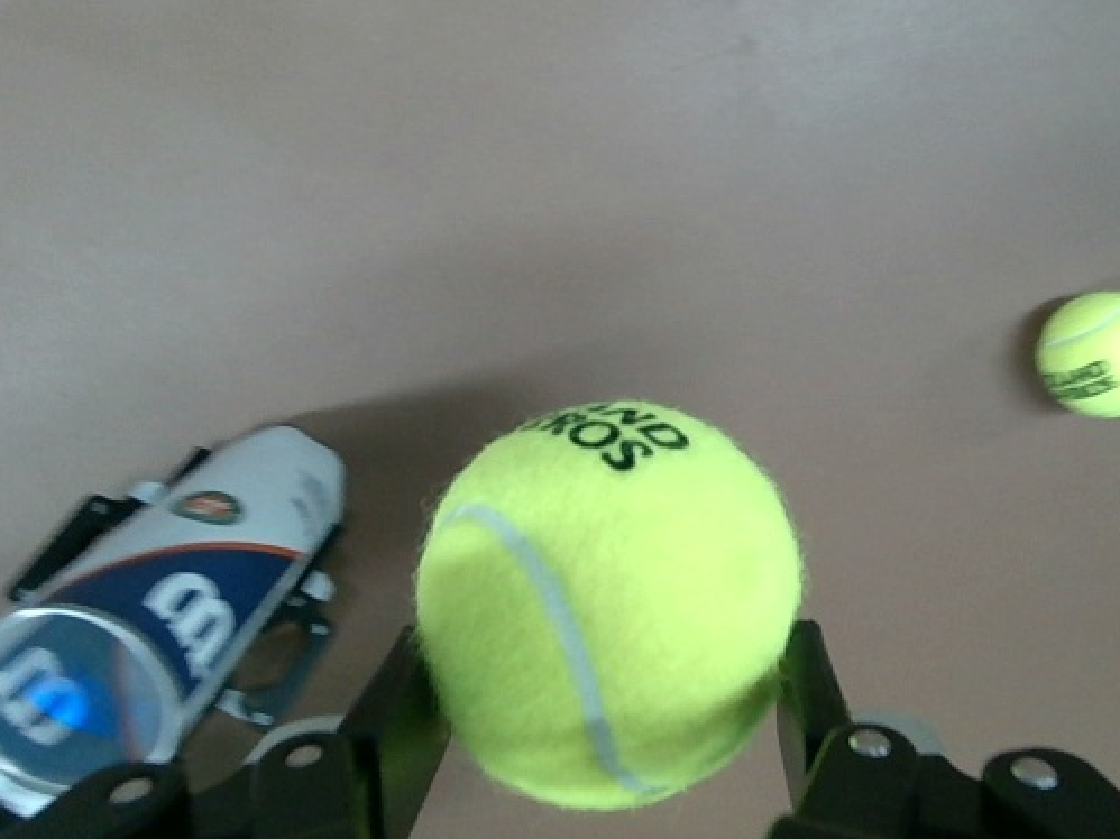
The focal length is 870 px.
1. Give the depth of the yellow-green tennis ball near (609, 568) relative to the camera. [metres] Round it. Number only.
0.13
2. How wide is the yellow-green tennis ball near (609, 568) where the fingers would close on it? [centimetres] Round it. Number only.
6
